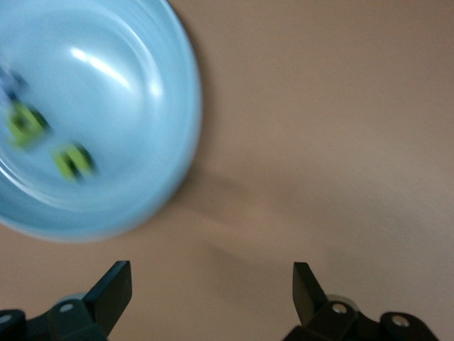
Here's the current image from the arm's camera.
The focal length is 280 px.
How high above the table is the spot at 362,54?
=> approx. 0.0 cm
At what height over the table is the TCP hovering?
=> approx. 5.8 cm
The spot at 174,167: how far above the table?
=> approx. 2.0 cm
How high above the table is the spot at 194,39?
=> approx. 0.0 cm
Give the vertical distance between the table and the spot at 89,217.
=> approx. 1.7 cm
